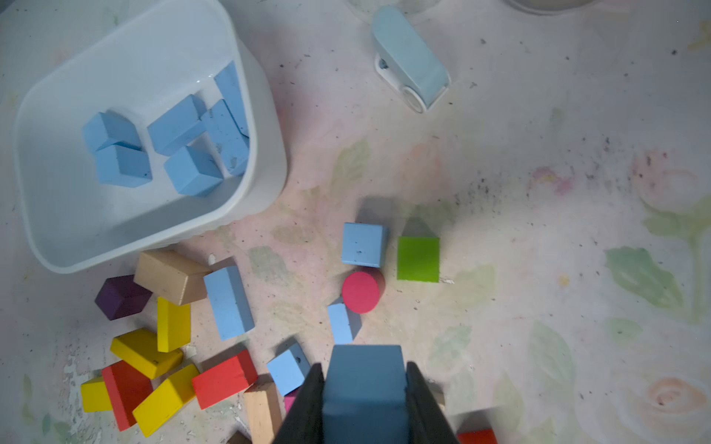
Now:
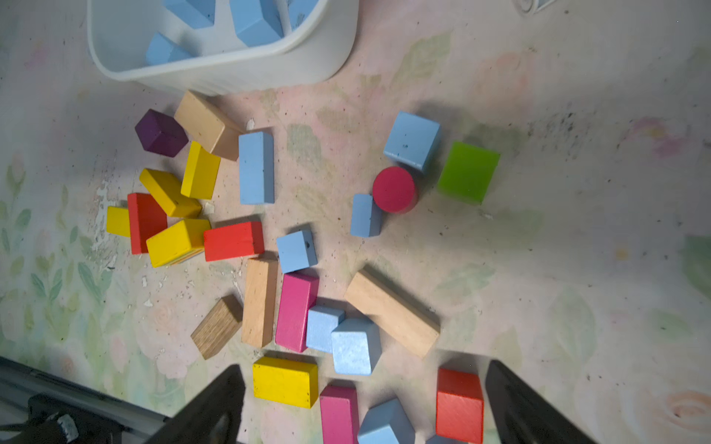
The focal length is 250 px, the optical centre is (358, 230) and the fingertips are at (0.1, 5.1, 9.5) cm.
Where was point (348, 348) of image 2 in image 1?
out of view
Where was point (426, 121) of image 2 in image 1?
[370, 226]
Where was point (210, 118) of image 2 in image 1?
[171, 273]
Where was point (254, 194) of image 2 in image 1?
[233, 328]
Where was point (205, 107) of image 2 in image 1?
[163, 264]
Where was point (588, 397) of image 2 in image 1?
[588, 414]
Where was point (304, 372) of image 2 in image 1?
out of view
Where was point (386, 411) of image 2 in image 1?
out of view
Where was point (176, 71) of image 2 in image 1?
[130, 251]
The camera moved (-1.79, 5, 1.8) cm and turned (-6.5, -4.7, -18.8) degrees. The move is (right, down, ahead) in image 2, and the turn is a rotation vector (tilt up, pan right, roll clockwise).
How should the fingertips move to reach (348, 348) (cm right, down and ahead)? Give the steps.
Same point in image 1: out of view, so can't triangulate
Depth by eye ≈ 18.8 cm
Right of the camera ≈ -0.8 cm
Down from the camera ≈ 8.3 cm
From the fingertips = (right, down, depth) - fingertips = (-0.8, 8.3, 18.8) - (0.1, 5.1, 9.5) = (-0.9, 3.2, 9.3) cm
Would closing now pinch that exact spot? no
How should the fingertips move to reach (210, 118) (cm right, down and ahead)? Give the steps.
Same point in image 1: (171, 273)
Lens distortion: small, but non-square pixels can throw off triangulation
Depth by eye ≈ 22.6 cm
Right of the camera ≈ -13.4 cm
Down from the camera ≈ -9.4 cm
From the fingertips = (right, down, depth) - fingertips = (-13.4, -9.4, 22.6) - (0.1, 5.1, 9.5) = (-13.5, -14.5, 13.1) cm
Would closing now pinch that exact spot? no
